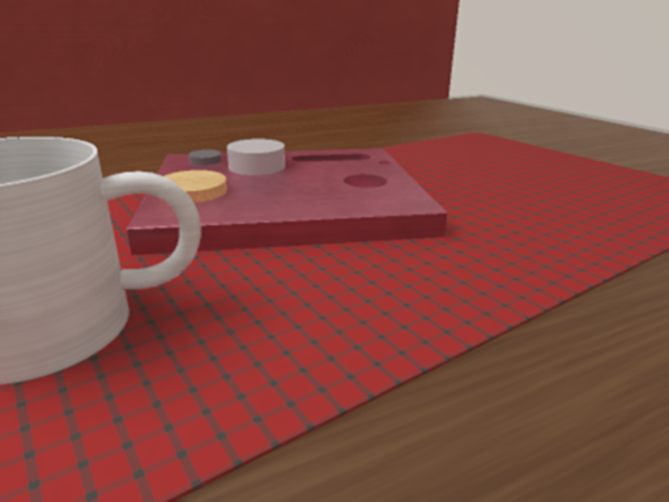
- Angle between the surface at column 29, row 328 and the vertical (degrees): 0°
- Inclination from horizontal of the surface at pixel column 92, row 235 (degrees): 90°
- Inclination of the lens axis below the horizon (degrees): 26°
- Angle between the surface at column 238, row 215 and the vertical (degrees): 90°
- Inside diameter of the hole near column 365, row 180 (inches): 1.4 inches
